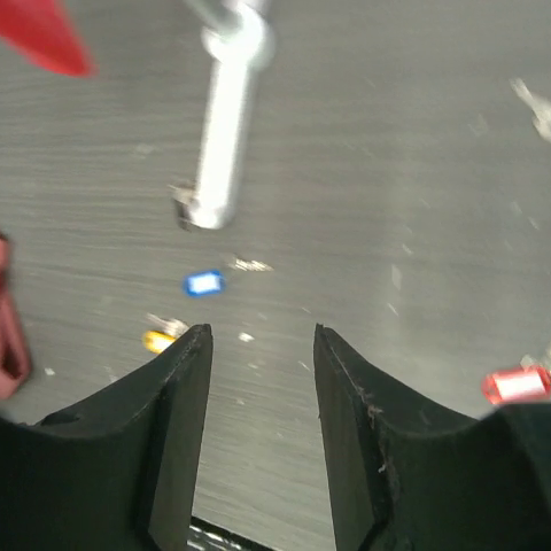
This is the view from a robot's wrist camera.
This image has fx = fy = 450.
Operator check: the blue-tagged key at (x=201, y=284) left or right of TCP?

left

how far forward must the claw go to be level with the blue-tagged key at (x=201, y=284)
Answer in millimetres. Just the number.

209

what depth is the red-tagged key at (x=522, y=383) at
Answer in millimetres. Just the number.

335

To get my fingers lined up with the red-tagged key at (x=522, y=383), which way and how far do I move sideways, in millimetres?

right 193

